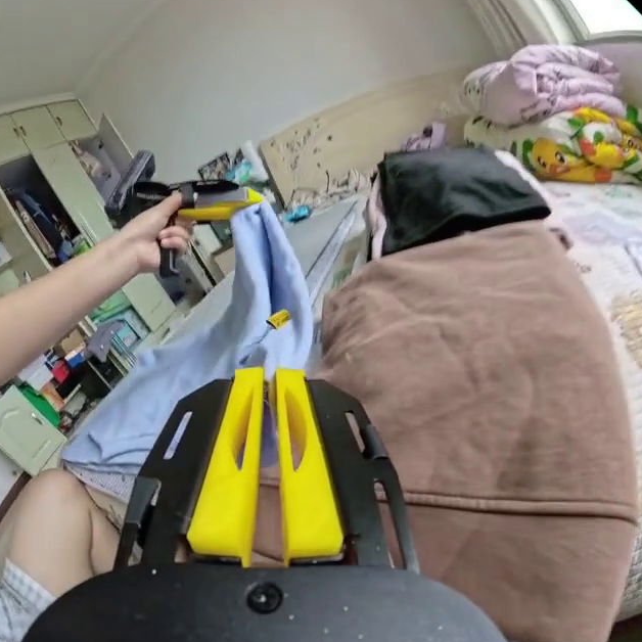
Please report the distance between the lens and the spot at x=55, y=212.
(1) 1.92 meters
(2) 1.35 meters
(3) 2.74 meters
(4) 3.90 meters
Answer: 1
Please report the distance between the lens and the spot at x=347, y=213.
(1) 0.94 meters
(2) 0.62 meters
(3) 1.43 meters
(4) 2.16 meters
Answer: 3
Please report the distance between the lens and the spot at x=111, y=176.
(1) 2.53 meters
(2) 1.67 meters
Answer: 1
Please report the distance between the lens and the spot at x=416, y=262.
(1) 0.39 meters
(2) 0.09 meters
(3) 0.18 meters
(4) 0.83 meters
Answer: 1
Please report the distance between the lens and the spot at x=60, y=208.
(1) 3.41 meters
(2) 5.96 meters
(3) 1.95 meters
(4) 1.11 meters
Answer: 3
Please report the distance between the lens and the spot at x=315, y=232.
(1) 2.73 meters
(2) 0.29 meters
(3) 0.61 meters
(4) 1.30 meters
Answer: 4
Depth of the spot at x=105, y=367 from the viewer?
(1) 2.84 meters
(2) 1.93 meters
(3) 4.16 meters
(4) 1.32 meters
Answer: 2
